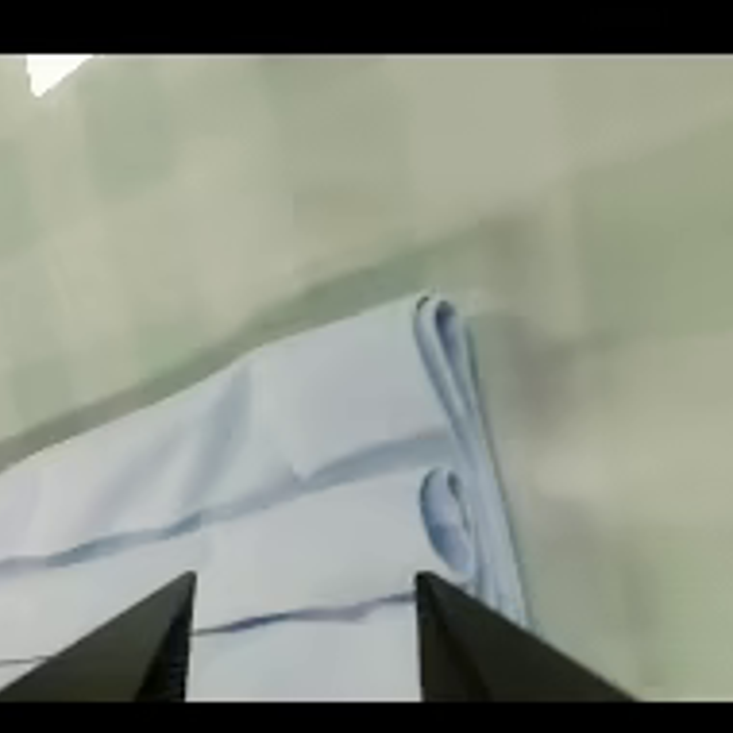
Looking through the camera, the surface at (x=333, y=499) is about 25.7 centimetres away.
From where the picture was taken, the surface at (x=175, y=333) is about 28.9 centimetres away.
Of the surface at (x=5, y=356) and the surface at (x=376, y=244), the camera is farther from the surface at (x=5, y=356).
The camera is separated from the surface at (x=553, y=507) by 21.7 centimetres.
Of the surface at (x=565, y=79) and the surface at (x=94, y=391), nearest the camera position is the surface at (x=565, y=79).
